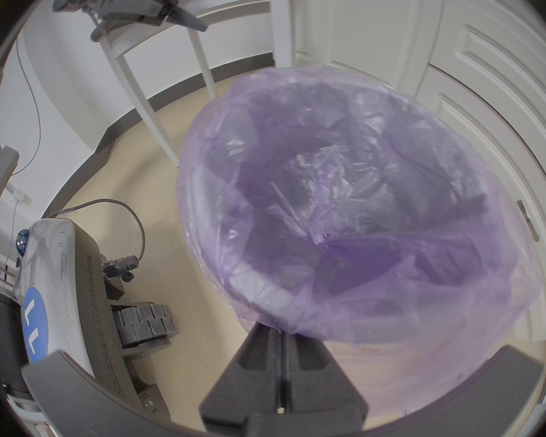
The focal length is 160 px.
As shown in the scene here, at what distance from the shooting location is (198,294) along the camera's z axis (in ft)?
0.936

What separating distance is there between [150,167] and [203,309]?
51.5 cm

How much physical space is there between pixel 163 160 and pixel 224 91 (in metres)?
0.523

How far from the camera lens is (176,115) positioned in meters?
0.659

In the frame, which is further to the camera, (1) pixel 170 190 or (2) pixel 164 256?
(1) pixel 170 190

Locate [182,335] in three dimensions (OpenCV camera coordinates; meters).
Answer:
(-0.179, 0.225, 0.249)

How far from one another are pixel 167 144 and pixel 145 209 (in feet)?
0.638

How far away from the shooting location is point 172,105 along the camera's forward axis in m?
0.739

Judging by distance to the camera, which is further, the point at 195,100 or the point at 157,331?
the point at 195,100

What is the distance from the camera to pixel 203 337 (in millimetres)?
245

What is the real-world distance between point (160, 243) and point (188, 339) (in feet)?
0.744

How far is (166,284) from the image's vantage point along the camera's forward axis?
30.0 cm

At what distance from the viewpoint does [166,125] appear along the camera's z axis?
62.5 centimetres

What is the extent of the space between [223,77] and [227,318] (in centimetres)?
122.0

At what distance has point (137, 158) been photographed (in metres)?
0.540

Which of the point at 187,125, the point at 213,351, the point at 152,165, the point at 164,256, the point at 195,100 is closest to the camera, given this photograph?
the point at 213,351

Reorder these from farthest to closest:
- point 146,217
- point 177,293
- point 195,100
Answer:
point 195,100
point 146,217
point 177,293

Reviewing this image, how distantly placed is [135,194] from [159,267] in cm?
30.1

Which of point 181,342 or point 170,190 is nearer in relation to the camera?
point 181,342

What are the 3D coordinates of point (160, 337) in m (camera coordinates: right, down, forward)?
(-0.185, 0.191, 0.193)

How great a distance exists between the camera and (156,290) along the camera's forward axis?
29.6 centimetres

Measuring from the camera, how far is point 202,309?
27.1 cm

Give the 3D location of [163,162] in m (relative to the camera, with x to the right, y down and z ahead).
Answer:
(-0.384, -0.195, 0.489)
